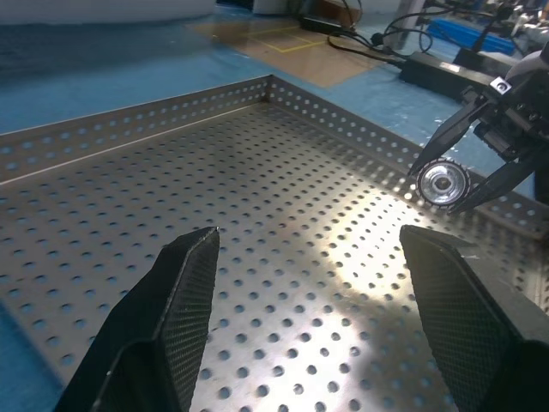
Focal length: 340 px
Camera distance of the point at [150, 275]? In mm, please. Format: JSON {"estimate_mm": 74}
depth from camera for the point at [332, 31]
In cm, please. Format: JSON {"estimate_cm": 92.8}
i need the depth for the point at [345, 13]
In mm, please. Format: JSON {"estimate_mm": 978}
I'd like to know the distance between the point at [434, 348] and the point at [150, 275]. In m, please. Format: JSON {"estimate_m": 0.070}
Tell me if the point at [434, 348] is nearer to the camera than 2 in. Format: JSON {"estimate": false}
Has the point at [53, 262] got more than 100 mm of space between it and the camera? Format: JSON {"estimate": true}
